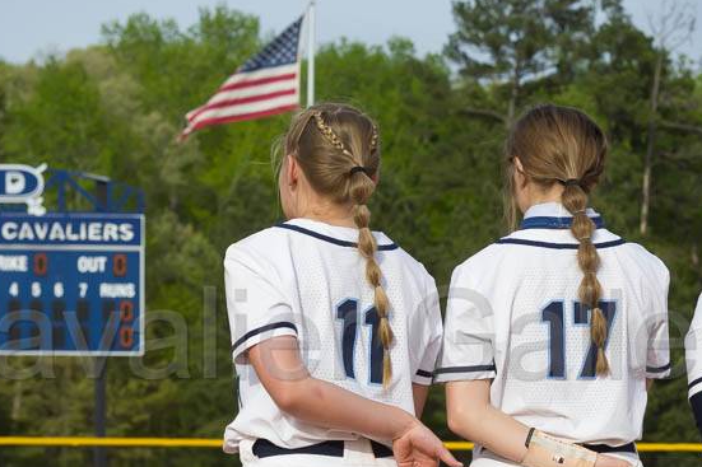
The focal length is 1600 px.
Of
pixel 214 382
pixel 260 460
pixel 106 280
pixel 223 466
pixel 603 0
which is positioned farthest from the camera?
pixel 603 0

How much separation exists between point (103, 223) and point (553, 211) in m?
18.6

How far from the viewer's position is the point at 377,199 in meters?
39.0

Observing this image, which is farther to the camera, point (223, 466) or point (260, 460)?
point (223, 466)

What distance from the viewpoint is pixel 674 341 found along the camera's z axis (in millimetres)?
32354

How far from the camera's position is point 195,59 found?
192 ft

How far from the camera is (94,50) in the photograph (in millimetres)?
58032

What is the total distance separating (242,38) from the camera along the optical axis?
60388 mm

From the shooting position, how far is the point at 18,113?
54.1m

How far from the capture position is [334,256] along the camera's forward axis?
356cm

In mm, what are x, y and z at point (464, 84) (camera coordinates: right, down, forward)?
(3496, -4574, 49505)

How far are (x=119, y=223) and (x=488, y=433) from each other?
1884cm

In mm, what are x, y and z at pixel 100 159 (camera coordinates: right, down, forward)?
(-8054, -2355, 51927)

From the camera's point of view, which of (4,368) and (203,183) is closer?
(4,368)

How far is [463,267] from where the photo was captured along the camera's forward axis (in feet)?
12.5

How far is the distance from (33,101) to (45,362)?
14.8 metres

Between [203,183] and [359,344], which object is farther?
[203,183]

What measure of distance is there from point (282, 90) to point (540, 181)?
1861cm

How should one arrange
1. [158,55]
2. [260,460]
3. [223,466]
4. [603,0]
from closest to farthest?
[260,460] → [223,466] → [603,0] → [158,55]

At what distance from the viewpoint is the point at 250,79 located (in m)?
22.6

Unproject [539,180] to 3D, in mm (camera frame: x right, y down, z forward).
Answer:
(463, -131, 3924)

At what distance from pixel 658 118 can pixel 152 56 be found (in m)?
22.5

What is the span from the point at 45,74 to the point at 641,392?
53.3 meters
